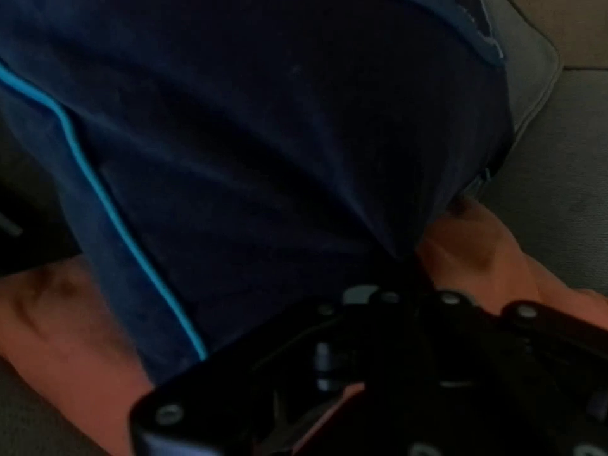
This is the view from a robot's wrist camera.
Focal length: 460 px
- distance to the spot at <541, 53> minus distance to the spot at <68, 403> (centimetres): 32.5
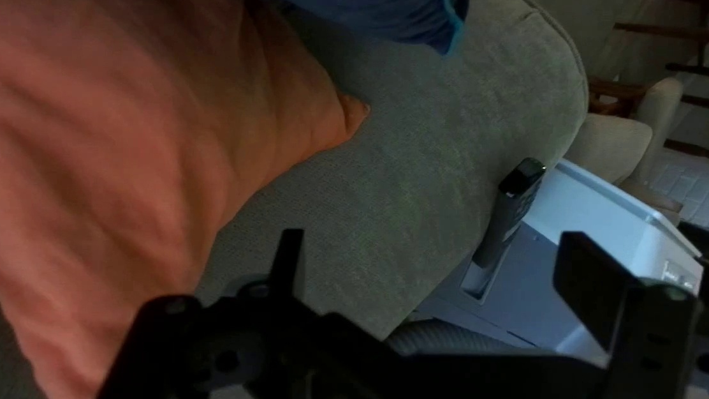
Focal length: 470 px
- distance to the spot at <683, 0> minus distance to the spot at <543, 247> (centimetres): 168.9
